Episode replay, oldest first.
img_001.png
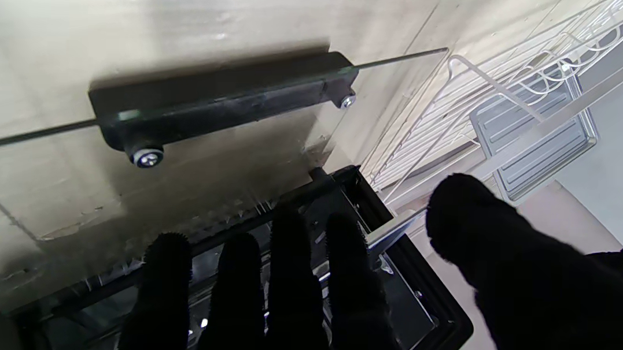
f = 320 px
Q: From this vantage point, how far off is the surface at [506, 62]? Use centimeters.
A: 37.1 centimetres
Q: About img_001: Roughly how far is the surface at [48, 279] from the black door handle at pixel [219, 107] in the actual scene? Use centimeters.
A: 19.2 centimetres
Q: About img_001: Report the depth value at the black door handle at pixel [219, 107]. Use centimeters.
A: 12.9 centimetres
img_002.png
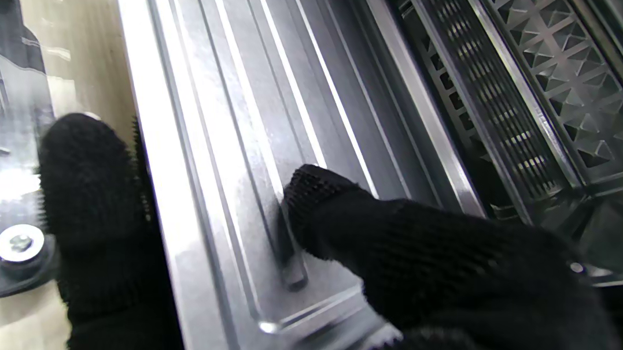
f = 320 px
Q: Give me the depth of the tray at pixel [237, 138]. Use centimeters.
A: 12.4 centimetres
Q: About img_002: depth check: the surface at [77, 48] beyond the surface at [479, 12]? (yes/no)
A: No
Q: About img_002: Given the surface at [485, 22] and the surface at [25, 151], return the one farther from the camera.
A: The surface at [485, 22]
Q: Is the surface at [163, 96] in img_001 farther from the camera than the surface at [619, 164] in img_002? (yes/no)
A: No
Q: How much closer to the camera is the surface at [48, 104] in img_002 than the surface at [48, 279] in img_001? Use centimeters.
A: 8.2 centimetres
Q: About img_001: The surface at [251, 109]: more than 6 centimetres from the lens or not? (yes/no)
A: Yes
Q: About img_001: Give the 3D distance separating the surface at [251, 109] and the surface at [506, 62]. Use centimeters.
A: 36.2 centimetres
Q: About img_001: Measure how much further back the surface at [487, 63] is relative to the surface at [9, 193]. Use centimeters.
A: 20.5 centimetres
